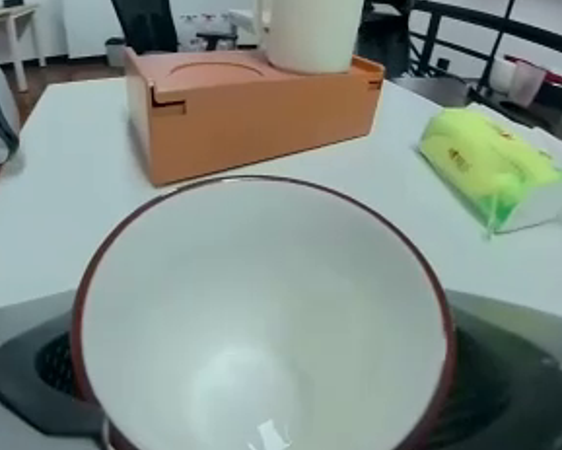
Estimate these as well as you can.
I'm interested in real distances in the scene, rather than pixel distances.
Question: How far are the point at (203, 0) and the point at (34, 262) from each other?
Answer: That's roughly 153.8 in.

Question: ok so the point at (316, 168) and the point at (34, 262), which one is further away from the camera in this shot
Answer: The point at (316, 168) is more distant.

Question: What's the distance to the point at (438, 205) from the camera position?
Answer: About 9.6 in.

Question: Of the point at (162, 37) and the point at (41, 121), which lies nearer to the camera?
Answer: The point at (41, 121) is closer.

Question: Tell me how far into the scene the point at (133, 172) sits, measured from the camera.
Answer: Estimated at 8.9 in.

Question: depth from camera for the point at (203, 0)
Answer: The point at (203, 0) sits about 111.1 in away.

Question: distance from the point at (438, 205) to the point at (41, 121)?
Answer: Best guess: 16.7 in.

